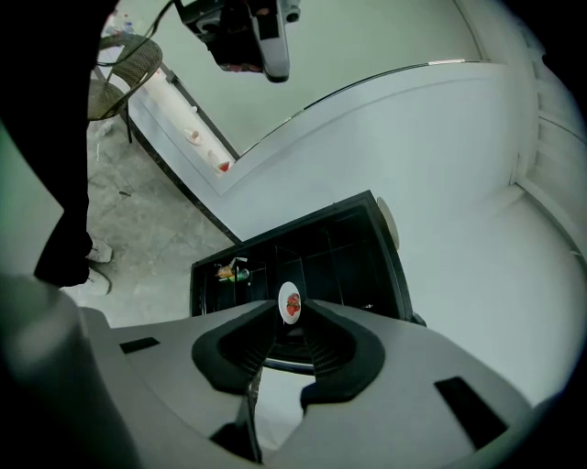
Guess how far pixel 176,170 is from the lens.
A: 74 centimetres
B: 110 centimetres
A
Pixel 264,229 to pixel 398,192, how far?
A: 11 centimetres
B: 96 centimetres
C: 23 centimetres
D: 47 centimetres
B
Depth reading at pixel 329,120?
A: 54 centimetres
B: 86 centimetres
A
Distance of pixel 391,261 from the lens?
A: 54 centimetres
B: 28 centimetres
C: 197 centimetres
D: 103 centimetres
B
Pixel 398,192 further away than pixel 264,229?
A: Yes
B: No
B
Tell me the distance from the viewpoint to pixel 264,191.
A: 120 centimetres
B: 83 centimetres
B
How much distance lies between pixel 176,170 and pixel 275,201, point to point?
A: 47 centimetres
B: 115 centimetres
C: 30 centimetres
D: 73 centimetres
D
Where along the depth axis is pixel 275,201, counting from the camera?
A: 54 centimetres
B: 87 centimetres
C: 230 centimetres
D: 142 centimetres
B
